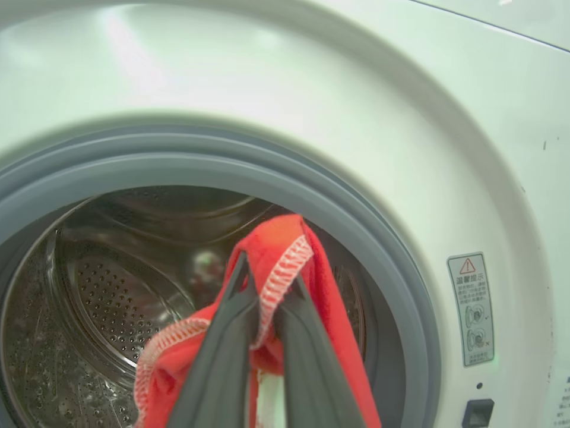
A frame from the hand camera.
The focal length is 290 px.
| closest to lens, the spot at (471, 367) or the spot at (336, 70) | The spot at (336, 70). |
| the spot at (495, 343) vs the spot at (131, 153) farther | The spot at (495, 343). |
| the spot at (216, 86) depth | 131 mm. |
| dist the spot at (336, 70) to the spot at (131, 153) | 105 mm. |
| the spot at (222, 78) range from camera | 131 mm. |
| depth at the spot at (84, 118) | 120 mm. |
